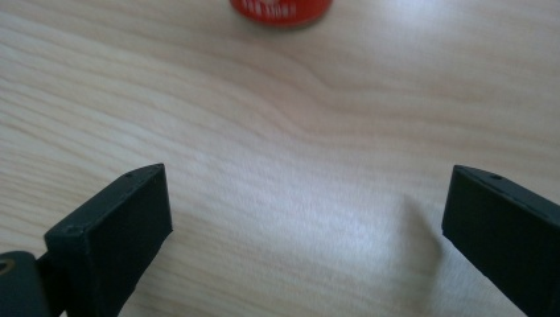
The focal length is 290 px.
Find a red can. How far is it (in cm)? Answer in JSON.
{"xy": [291, 16], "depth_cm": 13.5}
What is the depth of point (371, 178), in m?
0.111
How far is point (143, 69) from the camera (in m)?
0.133
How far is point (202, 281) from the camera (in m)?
0.095
